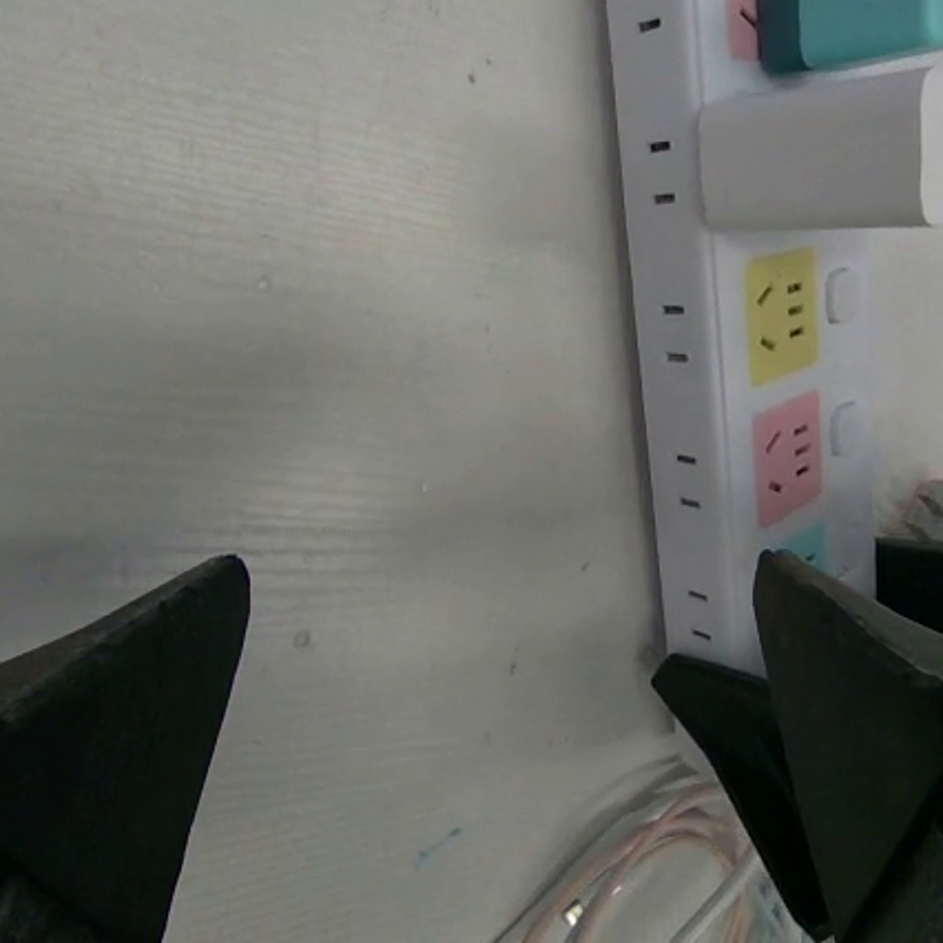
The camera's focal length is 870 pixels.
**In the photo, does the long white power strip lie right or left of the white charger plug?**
left

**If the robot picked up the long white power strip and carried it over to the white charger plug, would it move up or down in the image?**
up

